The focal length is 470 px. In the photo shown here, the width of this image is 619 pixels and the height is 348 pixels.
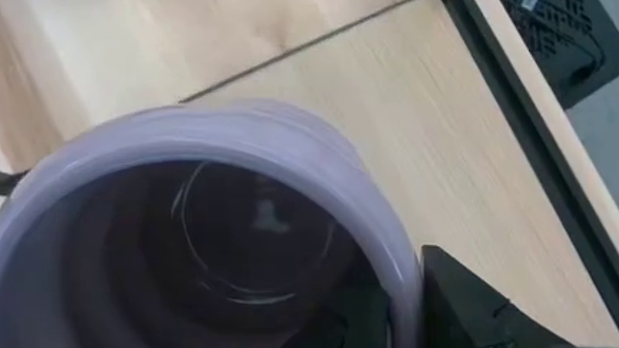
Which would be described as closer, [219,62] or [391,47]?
[391,47]

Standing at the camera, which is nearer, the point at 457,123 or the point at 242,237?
the point at 242,237

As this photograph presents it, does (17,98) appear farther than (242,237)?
Yes

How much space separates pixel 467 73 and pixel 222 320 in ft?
0.49

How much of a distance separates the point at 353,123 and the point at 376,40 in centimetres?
4.0

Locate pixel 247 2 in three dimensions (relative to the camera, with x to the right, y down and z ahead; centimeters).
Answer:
(-3.3, -9.2, 25.4)

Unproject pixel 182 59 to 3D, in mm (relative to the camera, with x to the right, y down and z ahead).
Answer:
(-65, -59, 248)

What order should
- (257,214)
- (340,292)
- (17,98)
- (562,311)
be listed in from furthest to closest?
1. (17,98)
2. (562,311)
3. (257,214)
4. (340,292)

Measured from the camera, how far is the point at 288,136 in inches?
3.46

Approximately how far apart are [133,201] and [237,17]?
15.4 cm

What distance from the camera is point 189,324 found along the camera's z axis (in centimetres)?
13.5

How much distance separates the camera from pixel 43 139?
23.9 cm

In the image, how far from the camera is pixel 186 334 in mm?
133

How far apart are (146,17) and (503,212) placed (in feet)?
0.66

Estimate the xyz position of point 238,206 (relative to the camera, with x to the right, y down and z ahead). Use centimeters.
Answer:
(-2.1, 1.0, 14.1)

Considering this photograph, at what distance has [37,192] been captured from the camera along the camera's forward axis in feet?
0.28

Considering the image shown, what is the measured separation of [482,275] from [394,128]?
75 millimetres

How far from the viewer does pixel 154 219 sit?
5.30 inches

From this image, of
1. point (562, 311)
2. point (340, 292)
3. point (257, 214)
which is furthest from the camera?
point (562, 311)

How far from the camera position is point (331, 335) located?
0.213 ft

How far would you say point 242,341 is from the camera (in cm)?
13.6

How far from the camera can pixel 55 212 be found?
94mm

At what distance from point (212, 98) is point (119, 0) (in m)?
0.10
